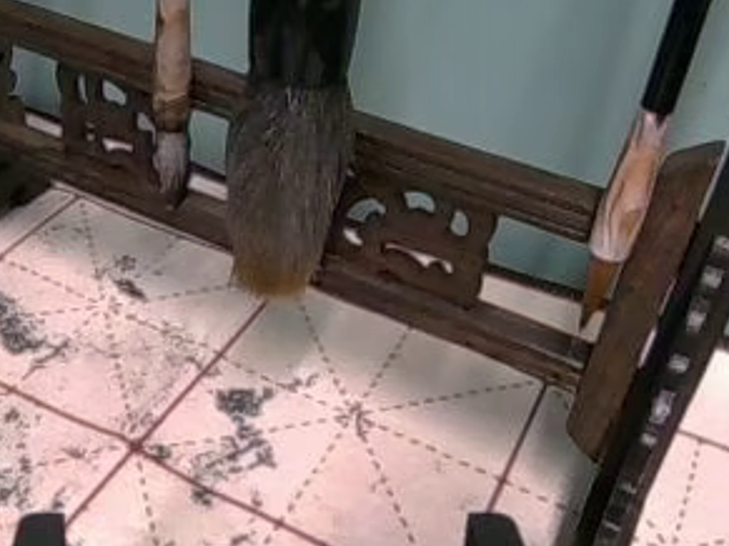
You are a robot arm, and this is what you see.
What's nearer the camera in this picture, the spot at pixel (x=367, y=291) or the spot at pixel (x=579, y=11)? spot at pixel (x=367, y=291)
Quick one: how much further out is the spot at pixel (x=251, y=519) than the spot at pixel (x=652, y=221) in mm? 51
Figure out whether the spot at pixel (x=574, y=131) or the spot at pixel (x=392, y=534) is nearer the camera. spot at pixel (x=392, y=534)
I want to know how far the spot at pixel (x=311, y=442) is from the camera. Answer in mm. 305
